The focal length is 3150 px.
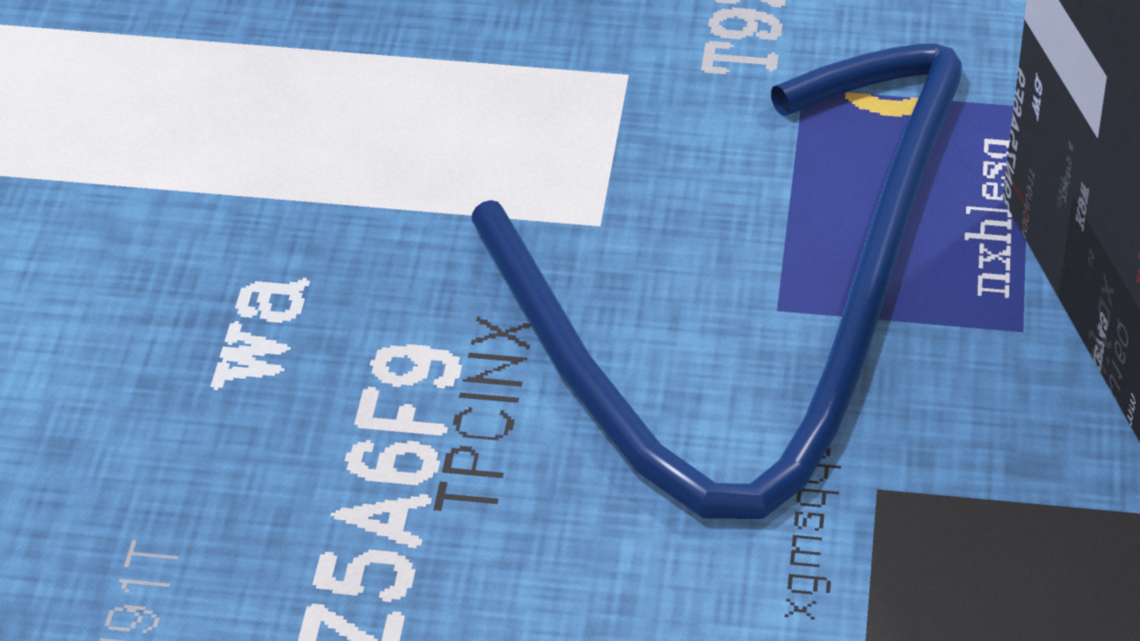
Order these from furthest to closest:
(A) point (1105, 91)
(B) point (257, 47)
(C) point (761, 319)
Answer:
(B) point (257, 47) > (C) point (761, 319) > (A) point (1105, 91)

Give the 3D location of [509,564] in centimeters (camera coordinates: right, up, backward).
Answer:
(-1.0, -4.0, -51.7)

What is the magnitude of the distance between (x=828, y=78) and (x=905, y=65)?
16 millimetres

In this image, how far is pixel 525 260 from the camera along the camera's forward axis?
1.854 feet

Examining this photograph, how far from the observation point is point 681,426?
0.542 m

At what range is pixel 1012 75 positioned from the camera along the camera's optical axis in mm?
617

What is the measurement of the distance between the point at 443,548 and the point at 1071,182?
0.128 m

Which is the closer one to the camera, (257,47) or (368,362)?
(368,362)

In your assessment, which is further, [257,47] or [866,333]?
[257,47]

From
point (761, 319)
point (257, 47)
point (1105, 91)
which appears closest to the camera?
point (1105, 91)

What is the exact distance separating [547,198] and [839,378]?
7.6 centimetres

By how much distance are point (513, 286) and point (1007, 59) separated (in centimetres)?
12.2

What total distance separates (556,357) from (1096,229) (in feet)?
0.314

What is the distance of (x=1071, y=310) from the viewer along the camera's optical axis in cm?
56.0

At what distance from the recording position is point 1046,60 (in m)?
0.553

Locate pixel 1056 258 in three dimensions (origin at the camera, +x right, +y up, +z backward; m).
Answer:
(0.087, 0.011, -0.564)

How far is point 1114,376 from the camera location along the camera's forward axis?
545 millimetres

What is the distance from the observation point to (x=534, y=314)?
1.824ft

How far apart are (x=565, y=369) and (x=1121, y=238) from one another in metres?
0.097

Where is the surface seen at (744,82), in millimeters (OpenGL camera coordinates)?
(34, 47, -615)

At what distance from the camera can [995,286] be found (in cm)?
57.0

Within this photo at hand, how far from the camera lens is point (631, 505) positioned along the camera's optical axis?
527 mm

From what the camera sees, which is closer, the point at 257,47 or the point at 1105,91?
the point at 1105,91
